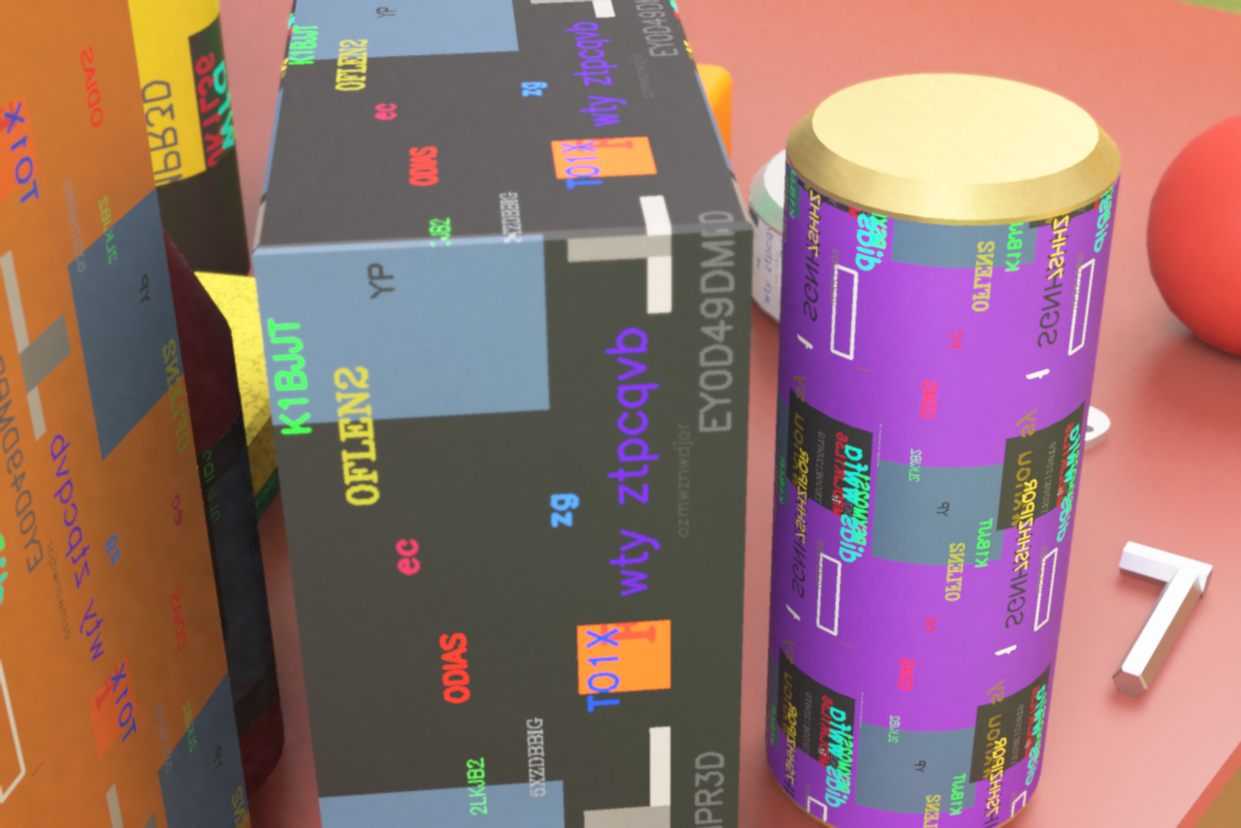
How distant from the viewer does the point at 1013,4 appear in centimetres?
75.4

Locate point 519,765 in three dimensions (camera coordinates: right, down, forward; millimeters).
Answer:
(-14, 48, 265)

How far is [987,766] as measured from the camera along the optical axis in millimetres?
344

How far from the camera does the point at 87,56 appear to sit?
0.242m

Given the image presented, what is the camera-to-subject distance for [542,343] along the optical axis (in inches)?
9.11

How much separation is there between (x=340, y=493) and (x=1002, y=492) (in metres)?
0.121

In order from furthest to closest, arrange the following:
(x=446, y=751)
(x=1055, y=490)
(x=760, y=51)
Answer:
(x=760, y=51)
(x=1055, y=490)
(x=446, y=751)

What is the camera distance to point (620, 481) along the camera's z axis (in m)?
0.243

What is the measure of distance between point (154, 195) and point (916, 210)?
11.1 cm

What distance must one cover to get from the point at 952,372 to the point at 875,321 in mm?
15

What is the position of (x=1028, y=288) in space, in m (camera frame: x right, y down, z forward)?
(0.062, -0.019, 0.294)

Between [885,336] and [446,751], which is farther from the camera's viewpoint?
[885,336]

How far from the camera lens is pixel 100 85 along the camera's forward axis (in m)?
0.246

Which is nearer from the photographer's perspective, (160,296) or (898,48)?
(160,296)

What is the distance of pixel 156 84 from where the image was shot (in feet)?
1.660

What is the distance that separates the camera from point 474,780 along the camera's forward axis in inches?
10.46
